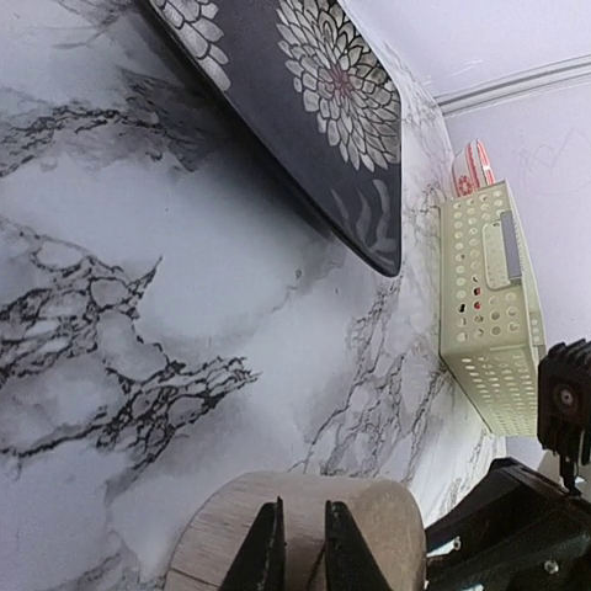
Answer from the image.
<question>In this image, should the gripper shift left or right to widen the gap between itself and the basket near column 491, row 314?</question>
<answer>left</answer>
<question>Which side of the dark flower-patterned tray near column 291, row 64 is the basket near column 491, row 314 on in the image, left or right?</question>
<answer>right</answer>
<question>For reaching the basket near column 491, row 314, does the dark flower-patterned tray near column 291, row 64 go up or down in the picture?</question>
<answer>down</answer>
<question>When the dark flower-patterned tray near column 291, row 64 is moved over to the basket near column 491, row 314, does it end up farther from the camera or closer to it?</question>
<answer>farther</answer>
